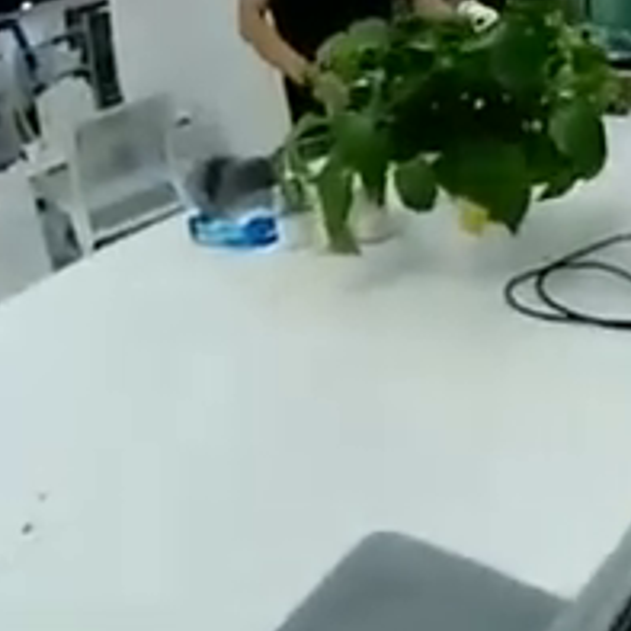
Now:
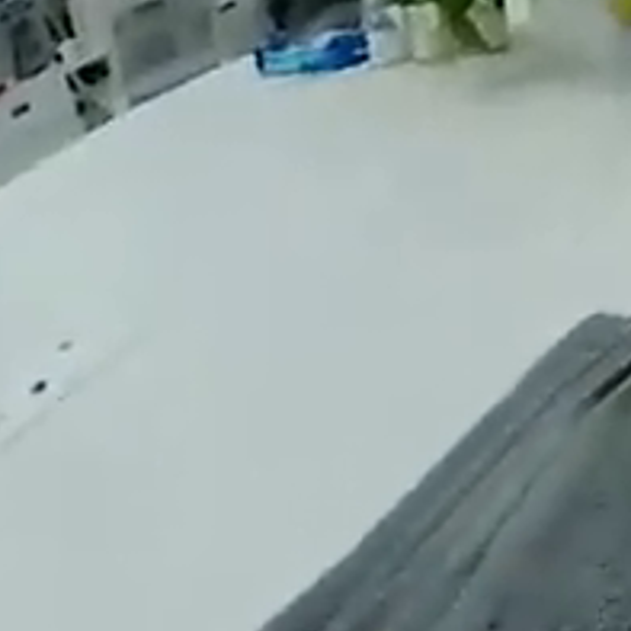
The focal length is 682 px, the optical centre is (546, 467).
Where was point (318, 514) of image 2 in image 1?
[192, 629]
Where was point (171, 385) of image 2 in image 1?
[111, 538]
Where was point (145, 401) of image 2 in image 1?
[95, 547]
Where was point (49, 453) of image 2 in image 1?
[32, 574]
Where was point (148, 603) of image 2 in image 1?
out of view
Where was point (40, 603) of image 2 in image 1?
out of view
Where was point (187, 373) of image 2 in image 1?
[121, 530]
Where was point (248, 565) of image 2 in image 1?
out of view
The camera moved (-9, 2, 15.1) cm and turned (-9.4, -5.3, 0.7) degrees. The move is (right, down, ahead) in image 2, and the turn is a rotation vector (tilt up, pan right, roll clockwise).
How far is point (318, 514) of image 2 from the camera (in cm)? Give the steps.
In image 1: (192, 629)
Lens distortion: too large to triangulate
Depth by eye ~ 20.5 cm
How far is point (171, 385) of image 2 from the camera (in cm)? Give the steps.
In image 1: (111, 538)
Lens distortion: too large to triangulate
Depth by eye ~ 25.8 cm
